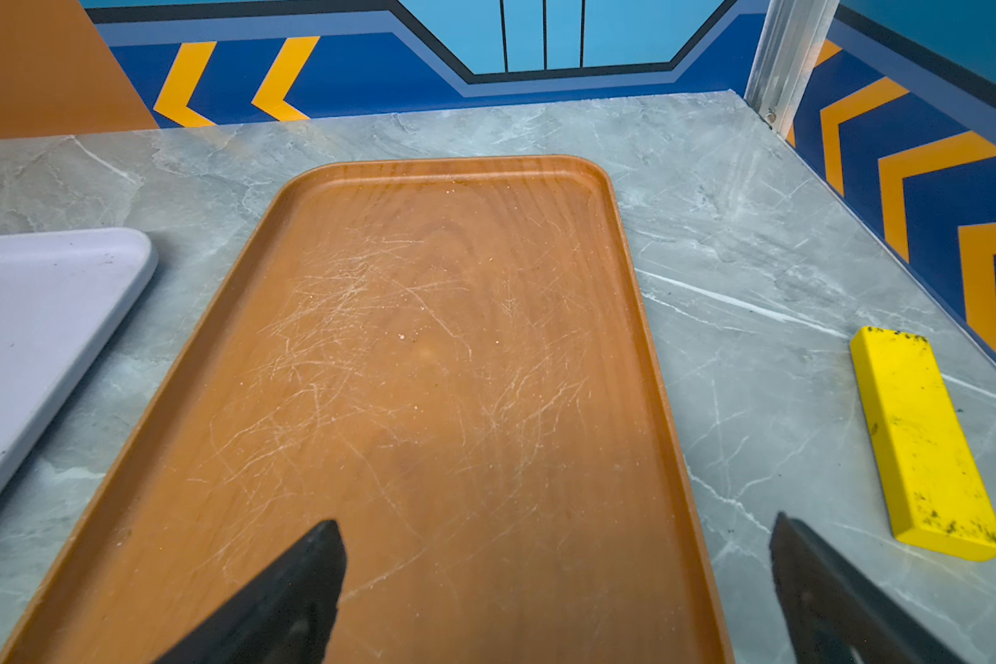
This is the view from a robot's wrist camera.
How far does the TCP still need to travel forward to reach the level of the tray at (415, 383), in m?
about 0.102 meters
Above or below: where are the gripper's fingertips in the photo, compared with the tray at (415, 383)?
below
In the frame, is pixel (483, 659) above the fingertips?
no
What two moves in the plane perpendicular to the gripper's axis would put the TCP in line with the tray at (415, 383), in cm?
6.9 centimeters left and 3.8 centimeters down
